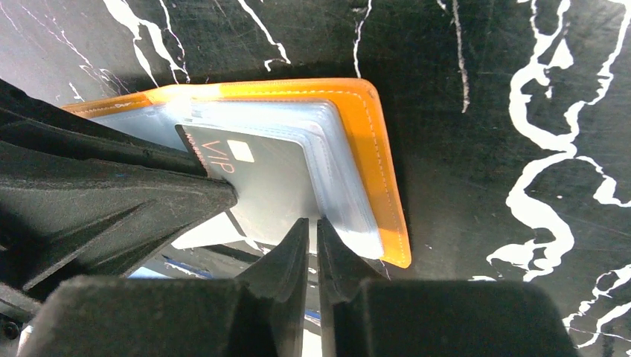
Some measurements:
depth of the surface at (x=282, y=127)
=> 10.6 centimeters.
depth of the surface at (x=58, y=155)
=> 11.2 centimeters.
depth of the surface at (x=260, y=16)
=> 9.4 centimeters.
